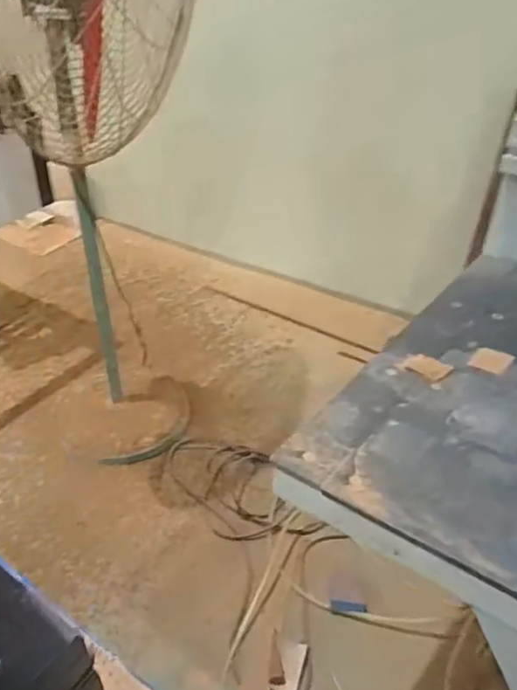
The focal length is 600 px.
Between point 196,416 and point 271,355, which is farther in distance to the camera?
point 271,355

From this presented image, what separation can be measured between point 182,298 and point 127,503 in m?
1.019

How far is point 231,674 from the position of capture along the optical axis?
115.3 cm

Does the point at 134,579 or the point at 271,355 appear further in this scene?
the point at 271,355

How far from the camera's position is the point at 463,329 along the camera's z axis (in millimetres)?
829

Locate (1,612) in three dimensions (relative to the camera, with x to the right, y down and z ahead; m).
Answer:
(-0.325, 0.340, 0.684)

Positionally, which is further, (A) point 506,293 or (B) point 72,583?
(B) point 72,583

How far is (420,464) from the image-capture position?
63.4 cm

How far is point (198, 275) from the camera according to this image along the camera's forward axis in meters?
2.331

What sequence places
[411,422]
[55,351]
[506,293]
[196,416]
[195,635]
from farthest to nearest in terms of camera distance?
[55,351]
[196,416]
[195,635]
[506,293]
[411,422]

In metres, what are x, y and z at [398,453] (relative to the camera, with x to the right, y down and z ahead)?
(0.134, 0.114, 0.643)

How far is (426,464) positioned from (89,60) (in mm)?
961

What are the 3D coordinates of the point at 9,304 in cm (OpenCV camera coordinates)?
(-98.3, -15.6, 221.7)

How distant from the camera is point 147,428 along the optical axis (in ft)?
5.331

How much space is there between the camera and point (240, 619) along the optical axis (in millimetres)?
1258

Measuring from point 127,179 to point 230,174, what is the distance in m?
0.430

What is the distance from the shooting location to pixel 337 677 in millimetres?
1163

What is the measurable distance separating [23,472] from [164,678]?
68.6 centimetres

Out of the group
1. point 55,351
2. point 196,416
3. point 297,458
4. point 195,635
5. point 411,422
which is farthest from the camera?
point 55,351

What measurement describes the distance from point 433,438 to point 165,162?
2.017 m

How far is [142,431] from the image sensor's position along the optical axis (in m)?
1.618

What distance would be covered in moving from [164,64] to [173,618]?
1211 mm

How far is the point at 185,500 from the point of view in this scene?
4.989ft
